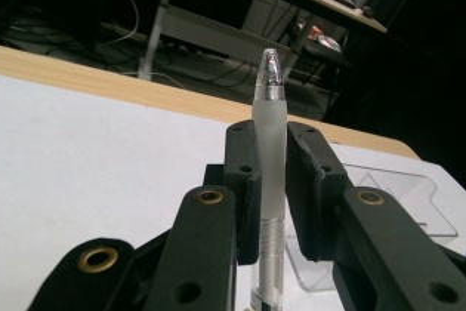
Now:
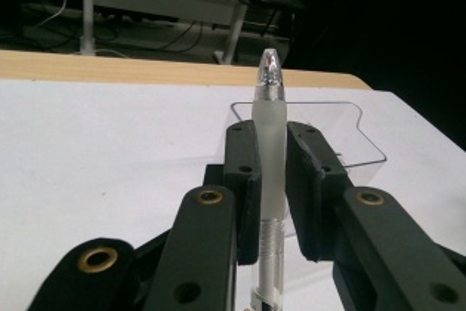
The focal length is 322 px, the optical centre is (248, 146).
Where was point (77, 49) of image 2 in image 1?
[136, 69]
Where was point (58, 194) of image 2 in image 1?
[168, 211]
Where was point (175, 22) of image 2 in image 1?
[226, 59]
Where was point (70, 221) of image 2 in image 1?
hidden
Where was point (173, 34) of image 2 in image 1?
[223, 70]
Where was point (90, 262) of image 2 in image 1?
on the gripper
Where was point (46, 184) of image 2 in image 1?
[159, 200]
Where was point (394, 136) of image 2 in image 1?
[443, 210]
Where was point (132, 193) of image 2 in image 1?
hidden
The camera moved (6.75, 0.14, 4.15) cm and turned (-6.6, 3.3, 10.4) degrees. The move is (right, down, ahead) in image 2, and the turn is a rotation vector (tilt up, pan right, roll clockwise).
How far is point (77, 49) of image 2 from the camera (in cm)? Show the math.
Match in image 1: (136, 69)
Lens distortion: small
With the camera's turn undone = (136, 69) rotated by (6.6, -3.3, -10.4) degrees = (95, 51)
Parallax in x = 95 - 77 = 18 px
Pixels from centre = 95 - 248 = -153 px
Depth = (focal length · move right - pixels from centre · move ahead) / parallax = (322 · 6.75 - (-153) · 4.15) / 18 = (2173.5 - (-634.95)) / 18 = 2808.45 / 18 = 156.0 cm
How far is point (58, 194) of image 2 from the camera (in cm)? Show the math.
Match in image 1: (168, 211)
Lens distortion: small
With the camera's turn undone = (168, 211) rotated by (6.6, -3.3, -10.4) degrees = (160, 189)
Parallax in x = 160 - 58 = 102 px
Pixels from centre = 160 - 248 = -88 px
Depth = (focal length · move right - pixels from centre · move ahead) / parallax = (322 · 6.75 - (-88) · 4.15) / 102 = (2173.5 - (-365.2)) / 102 = 2538.7 / 102 = 24.9 cm
